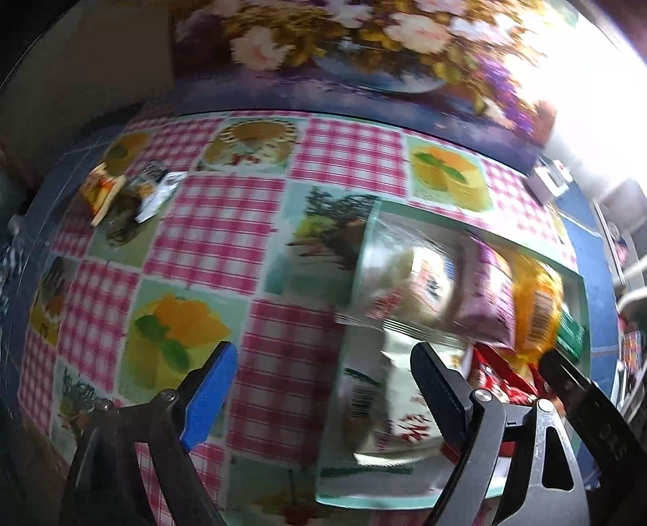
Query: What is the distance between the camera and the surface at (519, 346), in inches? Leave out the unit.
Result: 6.1
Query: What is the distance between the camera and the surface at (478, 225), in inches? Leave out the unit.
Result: 9.0
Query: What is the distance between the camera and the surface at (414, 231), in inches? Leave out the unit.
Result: 7.3
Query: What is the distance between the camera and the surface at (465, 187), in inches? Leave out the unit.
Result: 9.8
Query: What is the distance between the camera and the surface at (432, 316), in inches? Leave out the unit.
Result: 5.7
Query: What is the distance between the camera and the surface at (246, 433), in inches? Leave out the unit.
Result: 6.0
